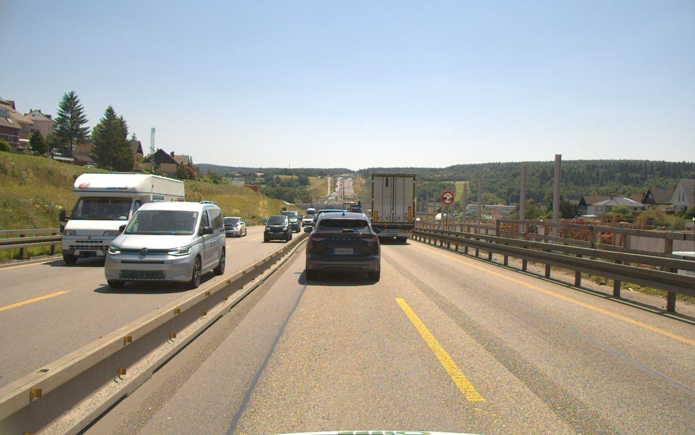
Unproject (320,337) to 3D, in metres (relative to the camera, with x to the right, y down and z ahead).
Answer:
(-0.42, 1.48, 7.38)

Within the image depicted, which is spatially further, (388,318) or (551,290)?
(551,290)

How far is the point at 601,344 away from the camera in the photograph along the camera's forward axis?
23.7 feet

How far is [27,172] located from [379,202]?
57.6 meters

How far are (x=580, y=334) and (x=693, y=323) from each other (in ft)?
7.50

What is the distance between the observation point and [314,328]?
317 inches

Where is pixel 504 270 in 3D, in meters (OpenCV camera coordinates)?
(4.61, 1.62, 17.75)

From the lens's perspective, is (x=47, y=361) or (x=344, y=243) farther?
(x=344, y=243)

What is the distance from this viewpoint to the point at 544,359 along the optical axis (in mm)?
6415

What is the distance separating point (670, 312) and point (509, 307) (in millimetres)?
2645

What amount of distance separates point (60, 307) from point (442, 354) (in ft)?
21.3

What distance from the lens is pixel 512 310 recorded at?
32.8 ft

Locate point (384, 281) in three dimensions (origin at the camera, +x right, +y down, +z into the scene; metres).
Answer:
(0.75, 1.54, 14.07)

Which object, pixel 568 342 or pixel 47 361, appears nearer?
pixel 47 361

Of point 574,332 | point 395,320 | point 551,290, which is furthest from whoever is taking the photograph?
point 551,290

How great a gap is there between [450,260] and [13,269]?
13825 mm

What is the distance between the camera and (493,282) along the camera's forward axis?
46.5 ft

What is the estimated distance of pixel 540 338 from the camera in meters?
7.56

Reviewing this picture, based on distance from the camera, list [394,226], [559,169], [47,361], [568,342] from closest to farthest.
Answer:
[47,361] < [568,342] < [559,169] < [394,226]

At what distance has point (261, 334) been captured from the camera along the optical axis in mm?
7577

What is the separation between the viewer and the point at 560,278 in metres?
15.3

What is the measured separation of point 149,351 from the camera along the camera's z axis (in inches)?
225

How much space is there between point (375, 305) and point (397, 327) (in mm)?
2002
